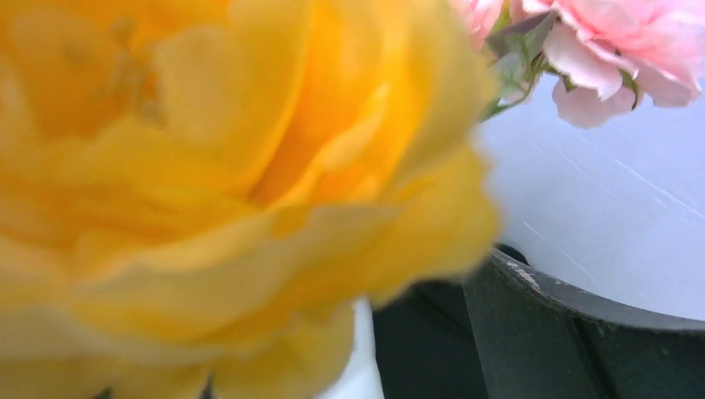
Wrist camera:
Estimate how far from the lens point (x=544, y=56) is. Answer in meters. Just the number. 0.125
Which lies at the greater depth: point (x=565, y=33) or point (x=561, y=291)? point (x=565, y=33)
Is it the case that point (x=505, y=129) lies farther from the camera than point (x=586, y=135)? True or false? true
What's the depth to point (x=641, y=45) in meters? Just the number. 0.108
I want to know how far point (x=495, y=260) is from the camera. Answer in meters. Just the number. 0.113
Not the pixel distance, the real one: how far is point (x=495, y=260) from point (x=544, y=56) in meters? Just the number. 0.073
